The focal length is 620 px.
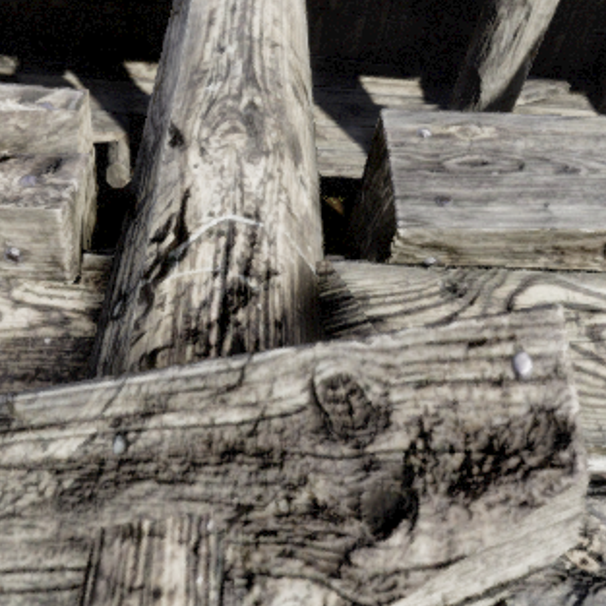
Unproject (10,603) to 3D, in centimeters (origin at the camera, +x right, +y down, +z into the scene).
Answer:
(-33, 34, 67)

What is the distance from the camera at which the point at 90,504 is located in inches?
27.8

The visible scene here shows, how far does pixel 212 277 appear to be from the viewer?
0.92 meters

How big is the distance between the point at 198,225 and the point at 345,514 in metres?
0.56

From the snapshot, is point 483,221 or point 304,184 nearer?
point 483,221

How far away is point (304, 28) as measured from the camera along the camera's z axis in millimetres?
1867

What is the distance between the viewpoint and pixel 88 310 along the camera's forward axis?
1.13 m

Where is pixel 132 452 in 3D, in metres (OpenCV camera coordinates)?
(-0.20, 0.18, 0.73)

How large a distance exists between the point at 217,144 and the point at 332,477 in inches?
28.4

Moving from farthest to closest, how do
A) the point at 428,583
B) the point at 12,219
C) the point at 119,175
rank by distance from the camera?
the point at 119,175, the point at 12,219, the point at 428,583

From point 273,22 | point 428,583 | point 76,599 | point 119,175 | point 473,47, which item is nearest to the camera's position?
point 428,583

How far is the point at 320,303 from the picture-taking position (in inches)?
42.9

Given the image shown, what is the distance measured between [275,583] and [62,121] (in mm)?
1022

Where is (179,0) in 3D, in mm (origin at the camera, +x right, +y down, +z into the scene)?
(-338, -810, 1814)

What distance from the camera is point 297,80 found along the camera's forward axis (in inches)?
60.6

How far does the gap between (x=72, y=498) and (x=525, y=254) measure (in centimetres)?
89

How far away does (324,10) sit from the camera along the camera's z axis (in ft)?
24.6

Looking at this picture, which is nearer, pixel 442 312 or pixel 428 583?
pixel 428 583

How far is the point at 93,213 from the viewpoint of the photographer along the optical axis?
132cm

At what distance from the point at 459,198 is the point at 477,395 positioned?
0.61 meters

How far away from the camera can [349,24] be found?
763cm

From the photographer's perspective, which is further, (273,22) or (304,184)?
(273,22)

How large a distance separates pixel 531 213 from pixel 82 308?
837 mm
